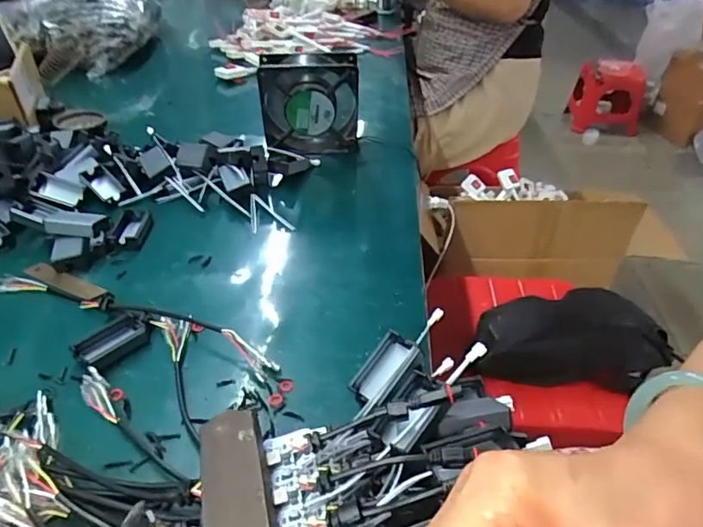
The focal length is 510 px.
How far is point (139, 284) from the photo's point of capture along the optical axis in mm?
471

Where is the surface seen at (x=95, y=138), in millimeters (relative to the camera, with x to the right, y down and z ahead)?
(-321, -157, 635)

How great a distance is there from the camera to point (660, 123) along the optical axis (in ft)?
7.65

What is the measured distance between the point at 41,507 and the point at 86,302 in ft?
0.63

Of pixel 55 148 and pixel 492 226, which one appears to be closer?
pixel 55 148

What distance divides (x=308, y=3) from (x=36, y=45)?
0.63m

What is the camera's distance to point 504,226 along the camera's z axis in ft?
3.29

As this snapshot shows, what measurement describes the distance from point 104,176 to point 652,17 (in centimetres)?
204.8

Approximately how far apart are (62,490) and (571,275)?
105.2 cm

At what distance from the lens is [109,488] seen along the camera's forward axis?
30.8 cm

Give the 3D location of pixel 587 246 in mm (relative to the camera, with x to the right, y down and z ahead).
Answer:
(493, -35, 1061)

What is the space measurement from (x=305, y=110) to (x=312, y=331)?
320 mm

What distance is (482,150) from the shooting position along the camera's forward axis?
1255 mm

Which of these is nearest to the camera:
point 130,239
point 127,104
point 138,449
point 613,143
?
point 138,449

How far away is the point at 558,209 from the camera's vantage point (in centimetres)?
97.4

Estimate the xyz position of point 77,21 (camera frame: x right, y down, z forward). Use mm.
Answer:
(-469, -415, 869)

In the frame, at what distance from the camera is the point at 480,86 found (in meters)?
1.14

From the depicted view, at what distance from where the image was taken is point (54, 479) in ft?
1.02

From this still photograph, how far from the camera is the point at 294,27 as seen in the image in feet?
3.38

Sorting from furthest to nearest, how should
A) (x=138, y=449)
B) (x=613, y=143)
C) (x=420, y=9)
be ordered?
(x=613, y=143) → (x=420, y=9) → (x=138, y=449)

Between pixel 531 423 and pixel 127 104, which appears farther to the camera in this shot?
pixel 127 104

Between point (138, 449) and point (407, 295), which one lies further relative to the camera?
point (407, 295)

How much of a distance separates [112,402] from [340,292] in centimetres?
20.3
